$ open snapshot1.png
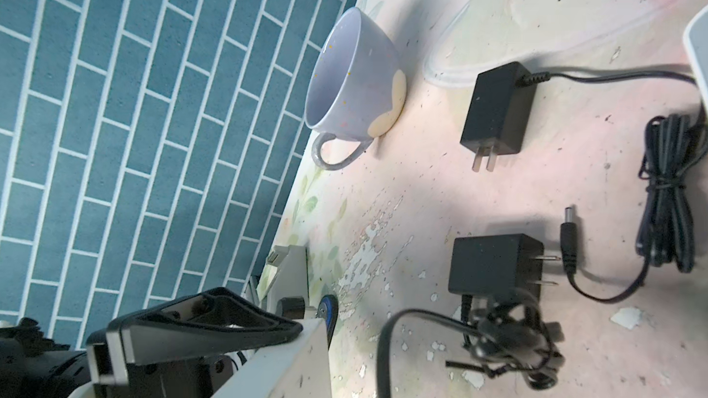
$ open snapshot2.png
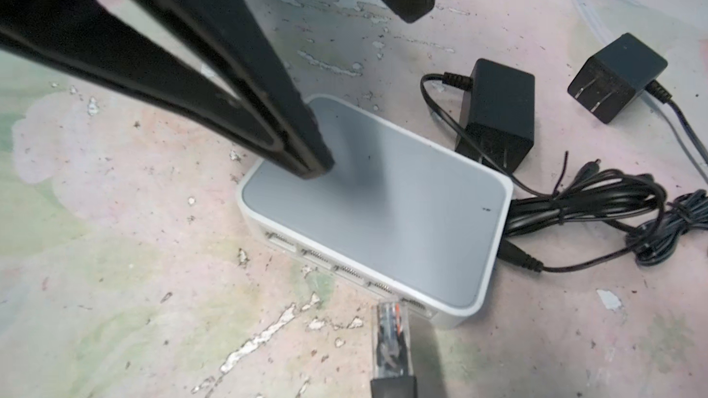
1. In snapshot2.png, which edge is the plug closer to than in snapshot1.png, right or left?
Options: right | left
right
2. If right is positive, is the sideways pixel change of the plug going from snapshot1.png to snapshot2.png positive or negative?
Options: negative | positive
positive
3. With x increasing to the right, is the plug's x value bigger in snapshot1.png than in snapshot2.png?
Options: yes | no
no
